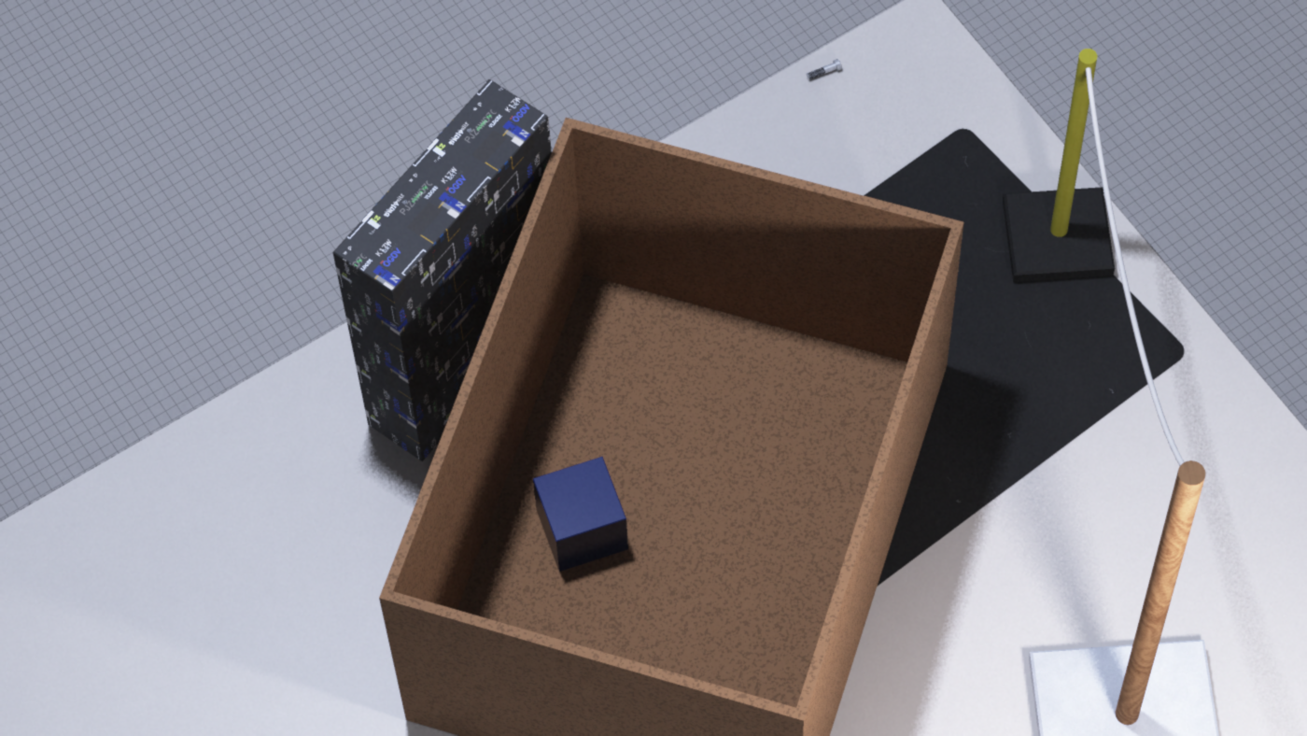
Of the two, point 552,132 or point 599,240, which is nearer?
point 599,240

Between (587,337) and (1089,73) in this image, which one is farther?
(587,337)

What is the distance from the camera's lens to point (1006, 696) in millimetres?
2537

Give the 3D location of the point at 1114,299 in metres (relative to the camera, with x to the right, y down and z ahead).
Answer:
(0.358, -0.053, 2.689)

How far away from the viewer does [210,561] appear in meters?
2.600

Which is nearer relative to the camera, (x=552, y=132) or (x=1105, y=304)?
(x=1105, y=304)

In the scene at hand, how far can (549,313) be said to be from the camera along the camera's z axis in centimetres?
261.5

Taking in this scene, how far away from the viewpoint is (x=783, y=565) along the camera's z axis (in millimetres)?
2585

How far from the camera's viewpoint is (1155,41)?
3.738 meters

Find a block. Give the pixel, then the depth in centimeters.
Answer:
(581,514), 254.8 centimeters

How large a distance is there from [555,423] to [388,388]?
152mm

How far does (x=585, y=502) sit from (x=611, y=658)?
10.00 inches

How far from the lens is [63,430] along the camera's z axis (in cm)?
354.4

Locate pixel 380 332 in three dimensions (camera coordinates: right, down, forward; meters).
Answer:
(-0.196, -0.026, 2.476)

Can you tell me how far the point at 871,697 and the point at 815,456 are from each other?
0.653 ft

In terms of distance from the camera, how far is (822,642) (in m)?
2.320

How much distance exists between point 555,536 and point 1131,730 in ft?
1.451

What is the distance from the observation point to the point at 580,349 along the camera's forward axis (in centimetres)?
267.4
